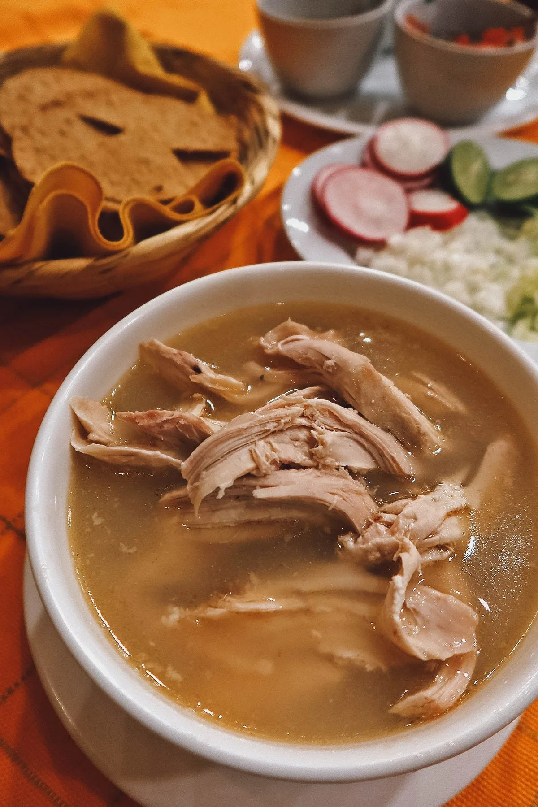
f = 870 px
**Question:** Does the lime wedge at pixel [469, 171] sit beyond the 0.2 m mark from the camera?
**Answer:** Yes.

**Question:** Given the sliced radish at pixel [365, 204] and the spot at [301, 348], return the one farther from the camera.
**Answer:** That's the sliced radish at pixel [365, 204].

